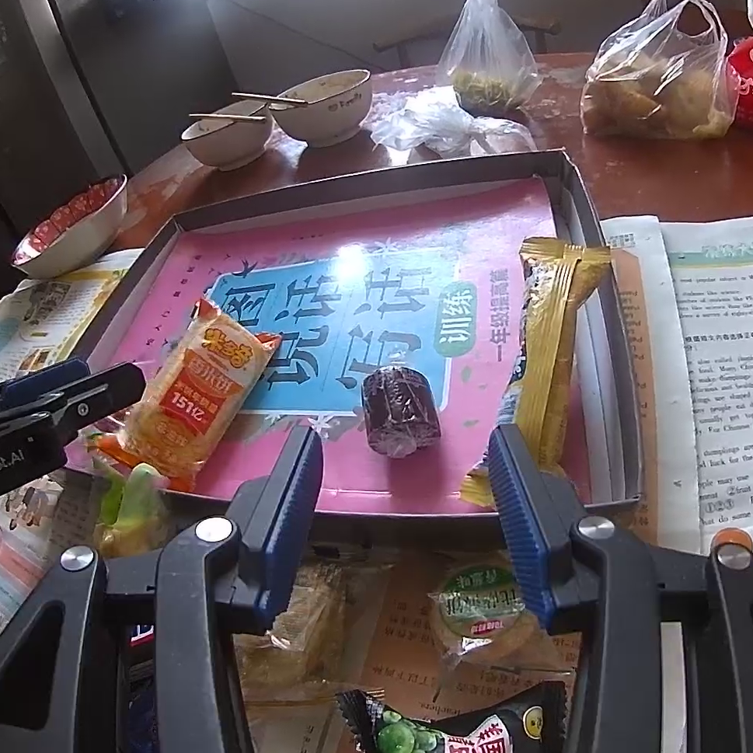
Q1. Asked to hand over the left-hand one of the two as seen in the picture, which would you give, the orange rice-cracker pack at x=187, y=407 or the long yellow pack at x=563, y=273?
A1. the orange rice-cracker pack

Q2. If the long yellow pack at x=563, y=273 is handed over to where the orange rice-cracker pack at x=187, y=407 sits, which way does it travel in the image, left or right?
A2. left

